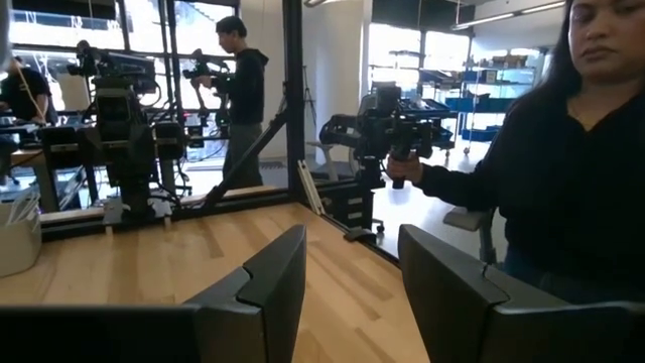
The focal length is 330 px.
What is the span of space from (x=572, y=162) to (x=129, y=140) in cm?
76.9

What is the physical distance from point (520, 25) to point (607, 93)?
532.6 centimetres

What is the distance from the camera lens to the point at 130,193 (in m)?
0.655

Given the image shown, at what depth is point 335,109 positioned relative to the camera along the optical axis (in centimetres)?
489.4

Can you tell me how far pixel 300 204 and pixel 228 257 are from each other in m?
0.301

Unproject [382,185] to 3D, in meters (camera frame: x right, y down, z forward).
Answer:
(0.169, 0.001, 0.957)

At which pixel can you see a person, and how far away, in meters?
(564, 182), 0.609 meters

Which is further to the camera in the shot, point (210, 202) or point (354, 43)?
point (354, 43)

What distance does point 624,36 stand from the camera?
1.713 ft

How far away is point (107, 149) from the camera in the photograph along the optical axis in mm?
499

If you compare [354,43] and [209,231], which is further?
[354,43]

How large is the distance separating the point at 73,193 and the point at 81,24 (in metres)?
2.595

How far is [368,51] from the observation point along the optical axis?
4842 millimetres

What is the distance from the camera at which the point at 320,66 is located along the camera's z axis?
481.3cm

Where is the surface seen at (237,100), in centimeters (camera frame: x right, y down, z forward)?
(-58.2, -56.1, 217.4)

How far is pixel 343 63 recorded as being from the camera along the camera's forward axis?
4721 millimetres

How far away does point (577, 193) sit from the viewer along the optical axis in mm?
592

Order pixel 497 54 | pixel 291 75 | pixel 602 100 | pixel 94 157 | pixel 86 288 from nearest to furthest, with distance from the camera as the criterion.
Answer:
pixel 86 288 < pixel 94 157 < pixel 602 100 < pixel 291 75 < pixel 497 54
